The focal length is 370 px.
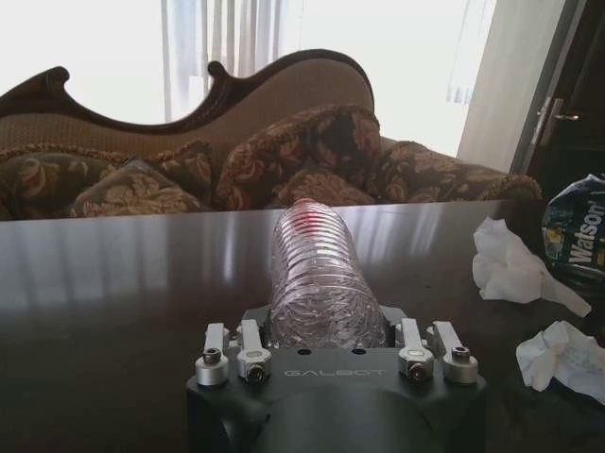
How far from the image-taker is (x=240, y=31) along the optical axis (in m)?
1.977

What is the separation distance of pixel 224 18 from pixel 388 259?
6.511 ft

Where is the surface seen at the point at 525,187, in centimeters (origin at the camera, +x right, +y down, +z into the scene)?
(71.6, -13.8, 120.4)

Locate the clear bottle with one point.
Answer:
[319,277]

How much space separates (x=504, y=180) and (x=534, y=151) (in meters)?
0.883

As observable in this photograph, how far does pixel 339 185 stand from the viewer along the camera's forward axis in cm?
140.7

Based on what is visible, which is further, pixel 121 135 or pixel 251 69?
pixel 251 69

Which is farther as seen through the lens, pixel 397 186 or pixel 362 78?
pixel 362 78

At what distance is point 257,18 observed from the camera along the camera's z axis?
1989 millimetres

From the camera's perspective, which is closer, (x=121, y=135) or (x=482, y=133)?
(x=121, y=135)

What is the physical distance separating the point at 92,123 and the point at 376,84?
67.89 inches

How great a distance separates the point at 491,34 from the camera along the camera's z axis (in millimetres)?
2076

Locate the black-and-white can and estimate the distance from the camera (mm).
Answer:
[576,229], 373 mm

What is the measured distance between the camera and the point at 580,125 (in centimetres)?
185.3

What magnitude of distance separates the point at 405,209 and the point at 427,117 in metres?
2.443

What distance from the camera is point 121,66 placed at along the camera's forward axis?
1.799 metres

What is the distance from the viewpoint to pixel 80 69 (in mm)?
1735

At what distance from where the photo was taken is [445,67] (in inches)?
102.64

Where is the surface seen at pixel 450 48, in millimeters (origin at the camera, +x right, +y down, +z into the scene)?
(1008, -1257, 2565)
